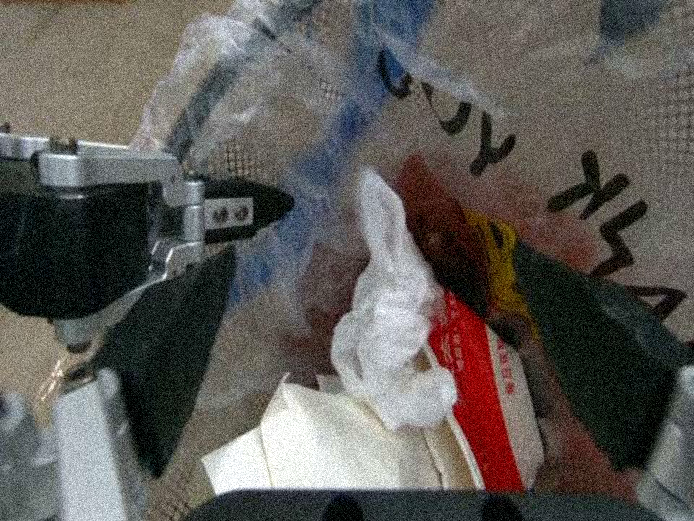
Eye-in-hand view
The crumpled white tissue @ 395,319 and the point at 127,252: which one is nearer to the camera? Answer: The closer one is the point at 127,252.
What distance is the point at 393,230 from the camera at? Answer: The camera is 20.9 centimetres from the point at 393,230.
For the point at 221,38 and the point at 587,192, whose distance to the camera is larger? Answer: The point at 587,192.
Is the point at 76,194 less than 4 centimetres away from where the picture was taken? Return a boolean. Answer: False
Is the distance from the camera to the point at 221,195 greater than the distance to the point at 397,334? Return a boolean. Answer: False
